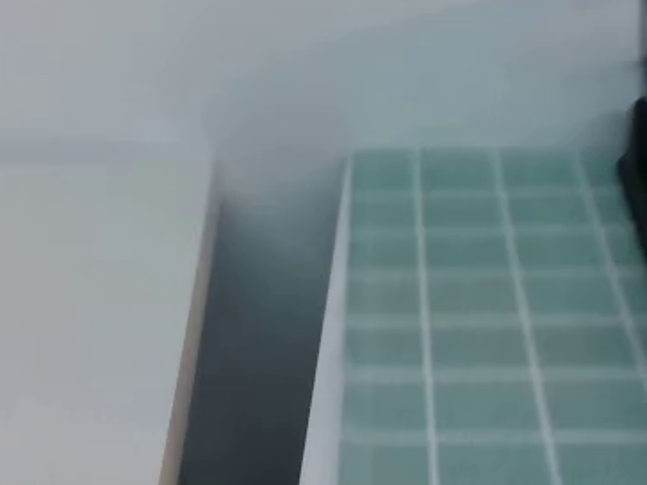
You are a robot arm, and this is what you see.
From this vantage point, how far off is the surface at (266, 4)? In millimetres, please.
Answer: 618mm
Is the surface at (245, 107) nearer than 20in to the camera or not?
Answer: no
